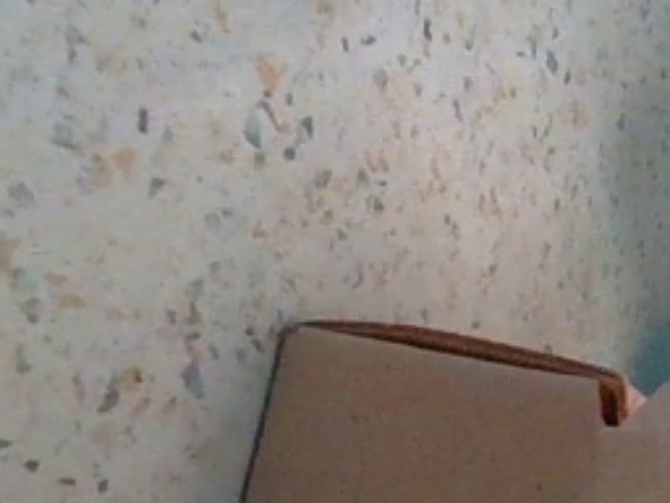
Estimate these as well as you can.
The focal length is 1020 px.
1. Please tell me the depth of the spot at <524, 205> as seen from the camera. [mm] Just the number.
177
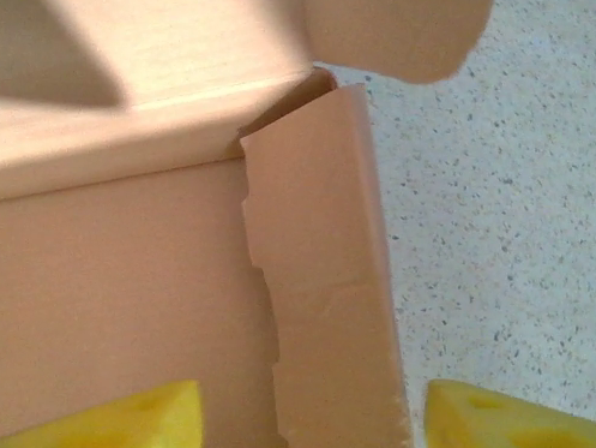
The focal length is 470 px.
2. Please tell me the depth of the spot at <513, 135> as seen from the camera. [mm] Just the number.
303
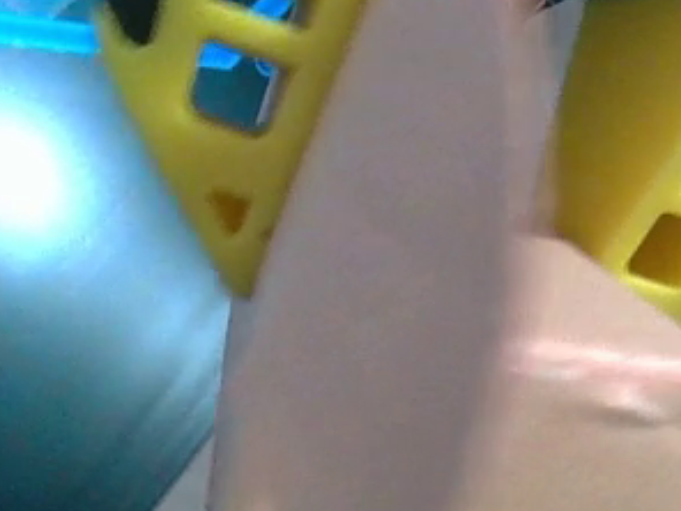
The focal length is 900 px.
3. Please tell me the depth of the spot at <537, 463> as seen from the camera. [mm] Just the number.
65
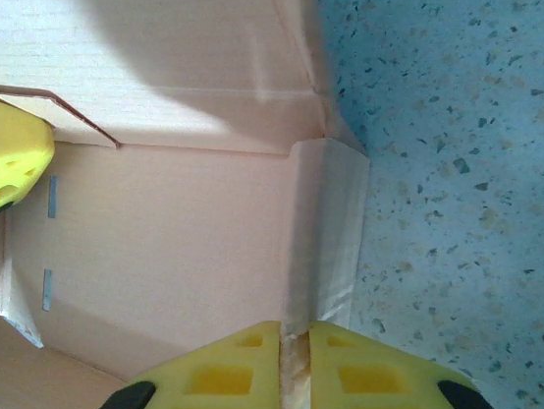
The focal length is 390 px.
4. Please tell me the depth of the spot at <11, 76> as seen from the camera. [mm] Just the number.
123
